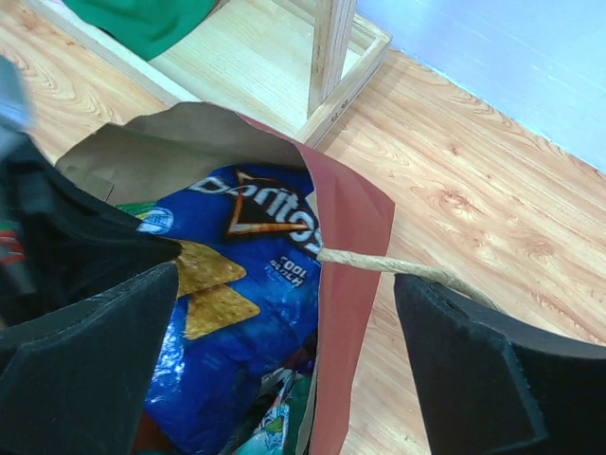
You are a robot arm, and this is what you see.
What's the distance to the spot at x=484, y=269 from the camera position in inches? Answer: 17.7 inches.
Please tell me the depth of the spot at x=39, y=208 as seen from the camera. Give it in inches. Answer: 6.2 inches.
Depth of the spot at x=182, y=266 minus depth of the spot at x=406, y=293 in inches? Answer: 5.1 inches.
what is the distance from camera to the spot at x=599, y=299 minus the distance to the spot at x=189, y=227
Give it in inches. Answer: 7.1 inches.
